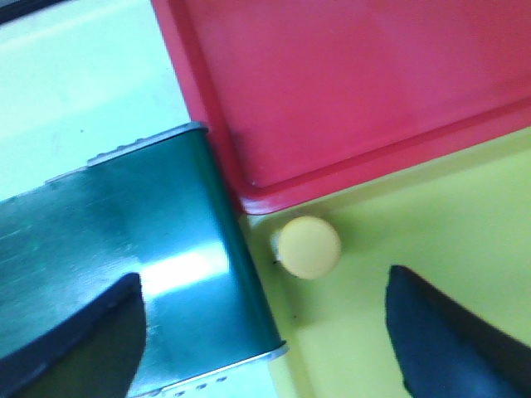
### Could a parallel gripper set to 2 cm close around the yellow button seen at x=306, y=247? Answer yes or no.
no

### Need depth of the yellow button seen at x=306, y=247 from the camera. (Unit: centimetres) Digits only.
24.2

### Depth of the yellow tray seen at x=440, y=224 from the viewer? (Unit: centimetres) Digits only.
31.0

